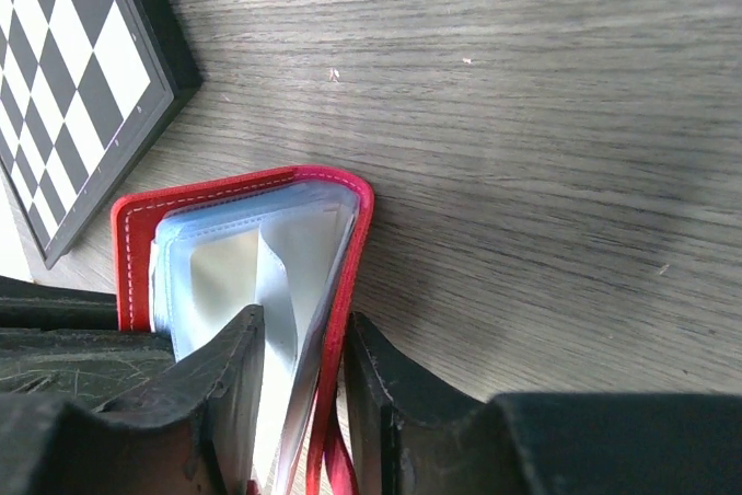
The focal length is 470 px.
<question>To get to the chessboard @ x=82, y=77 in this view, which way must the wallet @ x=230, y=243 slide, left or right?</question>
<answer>left</answer>
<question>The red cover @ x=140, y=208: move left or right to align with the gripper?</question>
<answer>right</answer>
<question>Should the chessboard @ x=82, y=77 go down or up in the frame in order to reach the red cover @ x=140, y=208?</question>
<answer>down</answer>
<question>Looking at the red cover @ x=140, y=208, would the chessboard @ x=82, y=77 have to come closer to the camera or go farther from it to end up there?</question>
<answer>closer</answer>
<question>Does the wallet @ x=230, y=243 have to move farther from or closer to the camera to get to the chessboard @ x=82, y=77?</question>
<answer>farther</answer>
